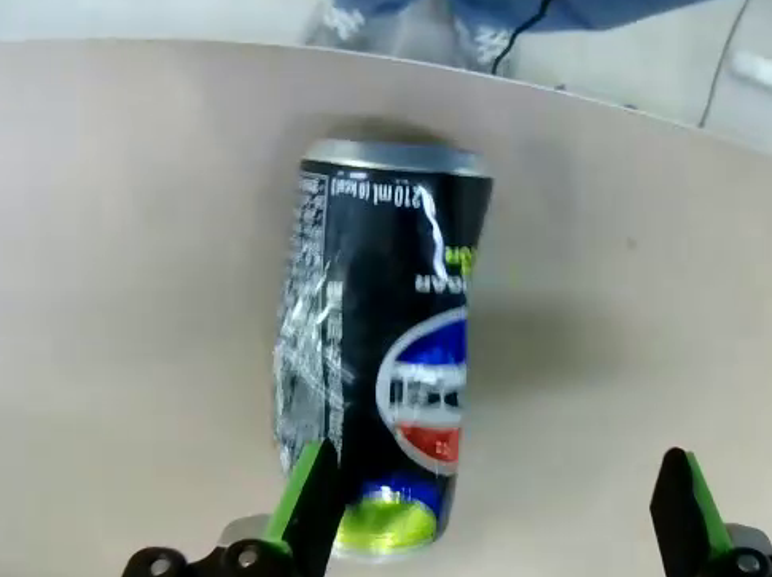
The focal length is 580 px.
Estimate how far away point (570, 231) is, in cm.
21.4
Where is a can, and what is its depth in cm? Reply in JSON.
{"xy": [389, 213], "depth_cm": 13.6}
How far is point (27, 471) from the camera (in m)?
0.164
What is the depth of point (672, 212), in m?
0.228
